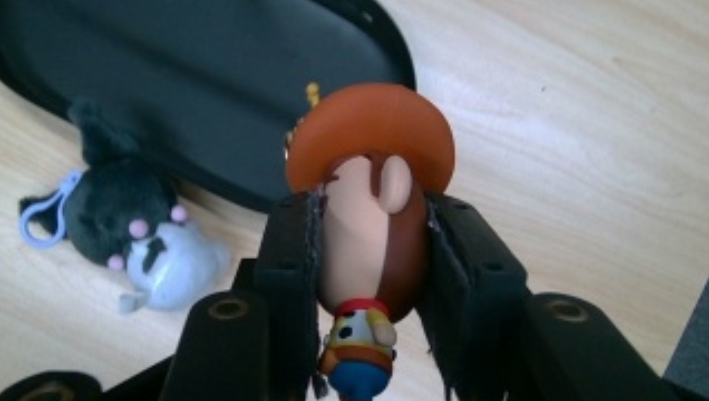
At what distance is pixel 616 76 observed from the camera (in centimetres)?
34.0

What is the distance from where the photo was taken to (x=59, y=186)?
0.287 meters

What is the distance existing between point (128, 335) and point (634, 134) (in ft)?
1.209

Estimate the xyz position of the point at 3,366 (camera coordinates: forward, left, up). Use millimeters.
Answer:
(310, 238, -112)

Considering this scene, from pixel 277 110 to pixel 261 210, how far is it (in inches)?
2.69

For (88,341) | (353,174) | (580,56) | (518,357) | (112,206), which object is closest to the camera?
(518,357)

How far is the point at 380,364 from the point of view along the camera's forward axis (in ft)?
0.263

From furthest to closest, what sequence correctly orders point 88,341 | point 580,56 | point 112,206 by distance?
1. point 580,56
2. point 88,341
3. point 112,206

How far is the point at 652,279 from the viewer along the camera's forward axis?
33.7 cm

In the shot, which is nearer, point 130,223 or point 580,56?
point 130,223

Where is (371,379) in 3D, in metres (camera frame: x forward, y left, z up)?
(0.079, -0.003, -0.030)

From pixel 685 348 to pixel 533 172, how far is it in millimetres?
985

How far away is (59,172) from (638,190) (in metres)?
0.393

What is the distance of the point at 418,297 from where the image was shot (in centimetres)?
9.7

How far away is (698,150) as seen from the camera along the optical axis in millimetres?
342

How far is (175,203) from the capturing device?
0.286 metres

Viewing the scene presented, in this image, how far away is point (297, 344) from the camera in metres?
0.078

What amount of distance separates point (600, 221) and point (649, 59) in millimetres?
116

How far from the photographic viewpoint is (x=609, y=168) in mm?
337

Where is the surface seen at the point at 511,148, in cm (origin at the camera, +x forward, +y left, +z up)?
(33.4, -10.5, 3.5)

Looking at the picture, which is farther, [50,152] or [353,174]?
[50,152]

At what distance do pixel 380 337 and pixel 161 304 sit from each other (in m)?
0.225
